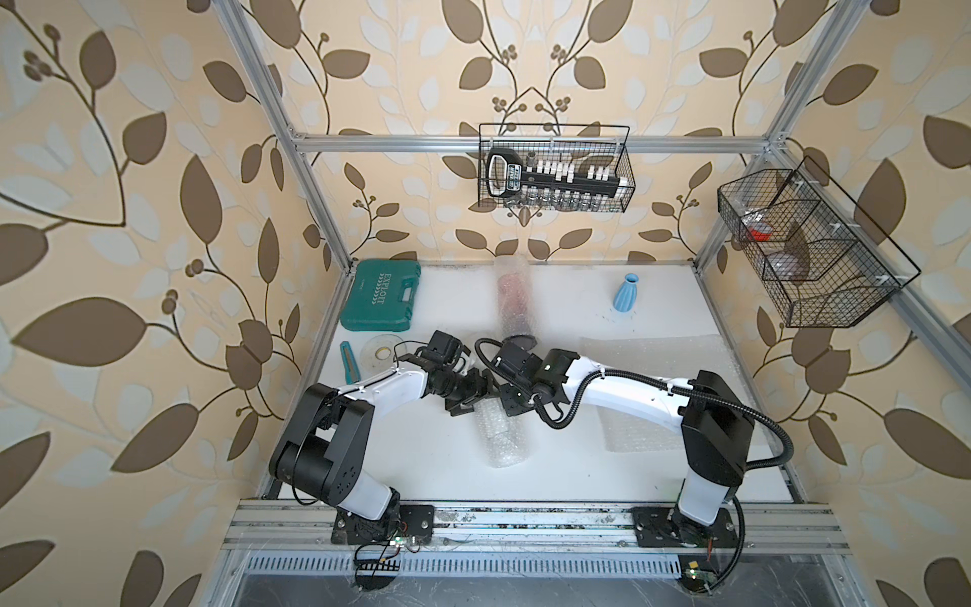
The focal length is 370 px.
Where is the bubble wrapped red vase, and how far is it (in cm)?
(514, 278), 105.9 cm
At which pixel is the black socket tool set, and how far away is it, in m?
(548, 183), 0.846 m
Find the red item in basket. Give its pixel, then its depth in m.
(752, 233), 0.827 m
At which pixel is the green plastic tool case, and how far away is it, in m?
(381, 295), 1.083 m
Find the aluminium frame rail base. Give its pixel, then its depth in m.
(478, 554), 0.726 m
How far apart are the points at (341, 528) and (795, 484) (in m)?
1.00
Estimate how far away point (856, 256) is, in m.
0.68
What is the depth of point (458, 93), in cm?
84.8
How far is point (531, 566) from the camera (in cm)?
71.5
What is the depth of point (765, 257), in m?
0.71
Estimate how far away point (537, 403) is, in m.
0.59
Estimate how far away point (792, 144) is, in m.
0.88
